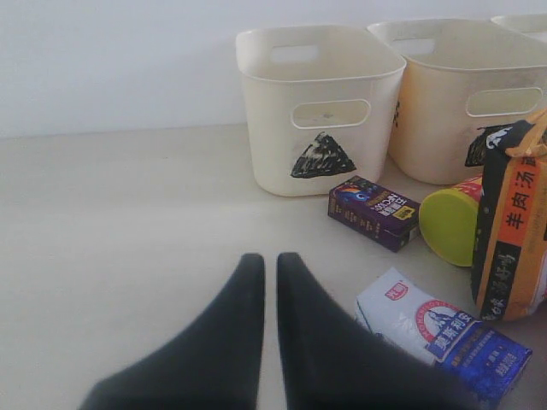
Distance from the jaw tips to the purple carton located at (385, 215) along the approach axis (centimetres)? Roughly is fine. Number only. Answer: 26
Tell me if the purple carton located at (385, 215) is further right than the fingers. Answer: Yes
